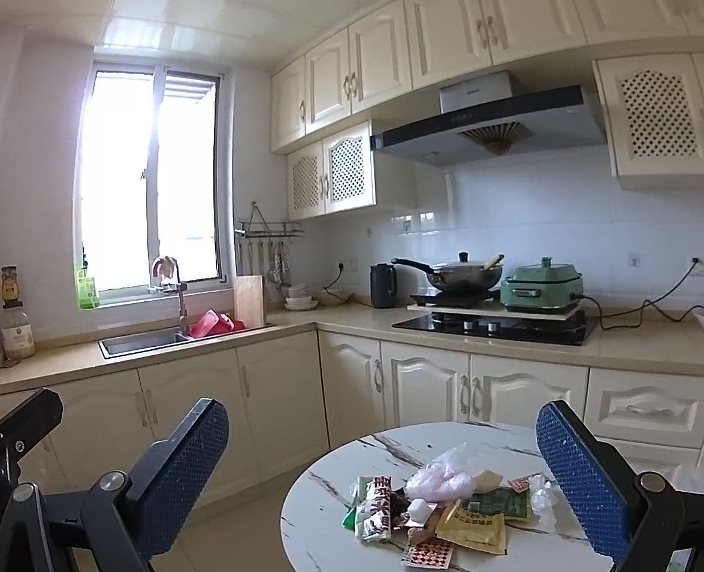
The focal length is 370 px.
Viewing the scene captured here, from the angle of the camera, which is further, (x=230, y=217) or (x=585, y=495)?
(x=230, y=217)

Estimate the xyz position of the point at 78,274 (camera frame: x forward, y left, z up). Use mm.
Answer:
(1515, 1407, 71)

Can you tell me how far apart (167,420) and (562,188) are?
1.93 m

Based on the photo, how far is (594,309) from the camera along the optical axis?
1329mm

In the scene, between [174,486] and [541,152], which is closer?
[174,486]

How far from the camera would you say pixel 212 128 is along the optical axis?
2.19 meters

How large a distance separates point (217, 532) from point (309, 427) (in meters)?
0.74

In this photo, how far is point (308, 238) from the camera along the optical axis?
8.227ft

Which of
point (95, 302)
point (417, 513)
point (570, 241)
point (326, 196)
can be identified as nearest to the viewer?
point (417, 513)

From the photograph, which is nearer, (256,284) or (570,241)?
(570,241)

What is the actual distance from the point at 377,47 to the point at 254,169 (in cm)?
111.1

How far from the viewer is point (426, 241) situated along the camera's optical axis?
1.99 metres

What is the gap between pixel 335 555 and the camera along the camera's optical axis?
0.42m

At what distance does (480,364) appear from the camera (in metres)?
1.18

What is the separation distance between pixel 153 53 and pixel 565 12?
2198mm

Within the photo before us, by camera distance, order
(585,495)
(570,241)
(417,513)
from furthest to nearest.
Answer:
(570,241) > (417,513) > (585,495)

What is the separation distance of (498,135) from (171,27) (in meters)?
1.80

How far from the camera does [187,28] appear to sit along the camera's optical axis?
5.066 ft

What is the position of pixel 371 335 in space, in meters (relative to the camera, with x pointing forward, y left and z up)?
(1.533, -0.082, -0.204)

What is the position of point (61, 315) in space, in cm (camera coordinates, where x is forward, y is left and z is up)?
(143.6, 147.2, -13.6)

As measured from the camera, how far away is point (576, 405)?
36.72 inches

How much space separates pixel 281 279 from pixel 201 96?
4.524 ft

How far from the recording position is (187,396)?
1353 millimetres
